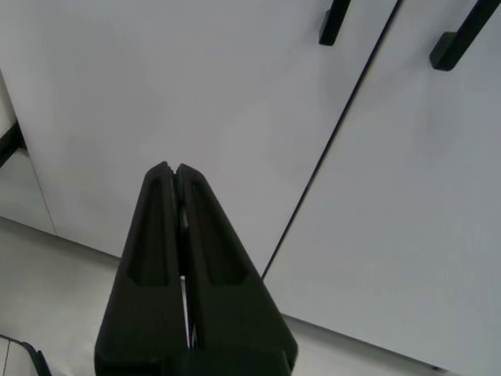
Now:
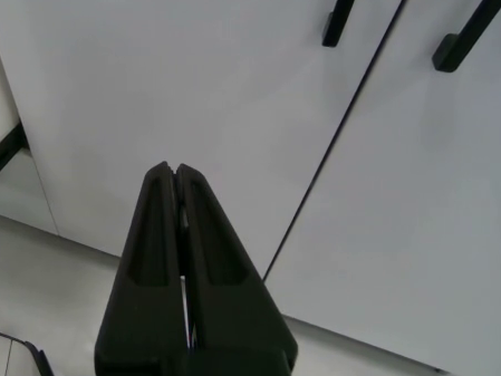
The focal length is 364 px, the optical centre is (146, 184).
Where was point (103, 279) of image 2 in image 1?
[102, 279]
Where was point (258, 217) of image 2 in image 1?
[256, 216]
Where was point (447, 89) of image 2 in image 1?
[446, 89]
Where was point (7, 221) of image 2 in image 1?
[5, 221]
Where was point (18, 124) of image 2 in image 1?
[15, 124]
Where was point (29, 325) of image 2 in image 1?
[27, 325]
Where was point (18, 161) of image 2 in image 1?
[16, 160]
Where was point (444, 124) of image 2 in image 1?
[442, 123]
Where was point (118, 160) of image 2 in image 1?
[116, 159]
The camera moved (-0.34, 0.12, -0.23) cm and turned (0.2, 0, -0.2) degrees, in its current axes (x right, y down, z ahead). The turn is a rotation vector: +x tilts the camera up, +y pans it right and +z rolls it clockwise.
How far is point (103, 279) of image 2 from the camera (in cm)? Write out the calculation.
Match in image 1: (102, 279)
Lens distortion: small
With the camera's turn undone = (102, 279) rotated by (-0.2, 0, 0.2) degrees = (102, 280)
Shift in x = 102 - 103 = -1 px, too small to triangulate
Estimated depth ~ 76.1 cm
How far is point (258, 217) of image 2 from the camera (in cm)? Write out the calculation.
Match in image 1: (256, 216)
Lens distortion: small
With the camera's turn undone = (256, 216) rotated by (-0.2, 0, 0.2) degrees = (256, 218)
Shift in x = 256 - 258 = -2 px, too small to triangulate
Estimated depth ~ 49.6 cm
